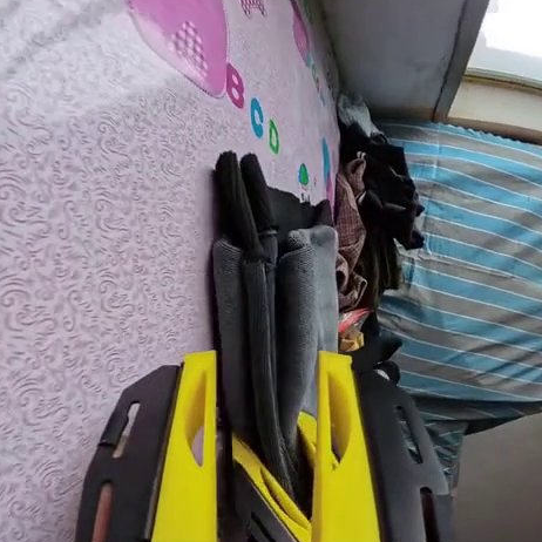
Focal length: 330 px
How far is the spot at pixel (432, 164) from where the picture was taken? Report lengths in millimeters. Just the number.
1257
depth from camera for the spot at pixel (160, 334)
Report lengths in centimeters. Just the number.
18.2
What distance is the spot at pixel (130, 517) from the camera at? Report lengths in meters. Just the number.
0.053
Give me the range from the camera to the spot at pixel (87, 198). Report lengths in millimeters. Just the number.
134
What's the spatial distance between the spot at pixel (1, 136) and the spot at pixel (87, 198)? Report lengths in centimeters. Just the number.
4.8
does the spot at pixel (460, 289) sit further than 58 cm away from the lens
yes
